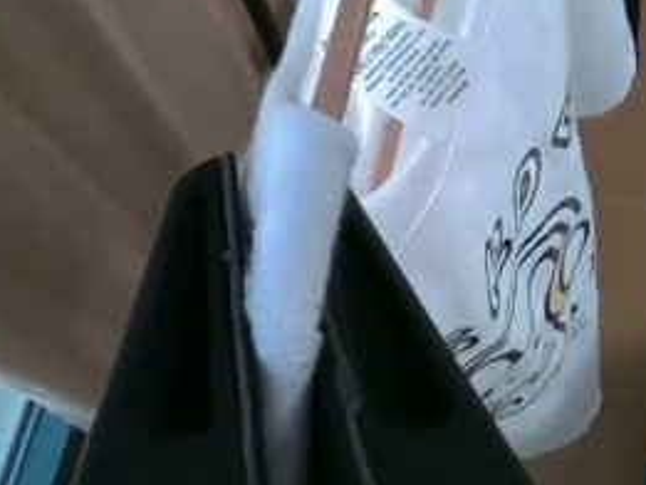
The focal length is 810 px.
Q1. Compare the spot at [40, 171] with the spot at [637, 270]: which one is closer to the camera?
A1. the spot at [40, 171]

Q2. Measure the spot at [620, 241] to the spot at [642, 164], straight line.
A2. about 0.135 m

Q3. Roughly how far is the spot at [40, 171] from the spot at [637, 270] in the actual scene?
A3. about 0.899 m

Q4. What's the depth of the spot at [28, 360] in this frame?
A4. about 0.849 m

